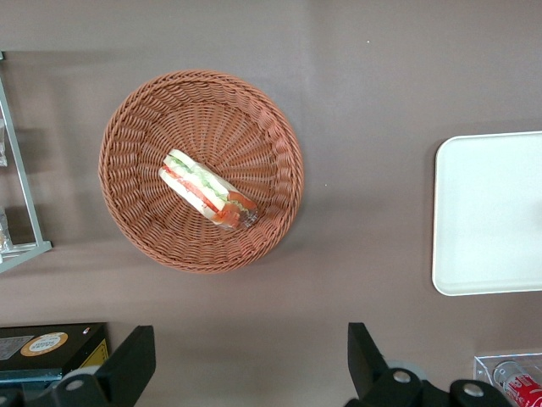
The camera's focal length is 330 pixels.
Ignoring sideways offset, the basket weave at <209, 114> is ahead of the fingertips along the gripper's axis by 36 cm.
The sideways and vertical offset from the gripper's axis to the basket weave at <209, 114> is 8 cm to the left and 14 cm up.
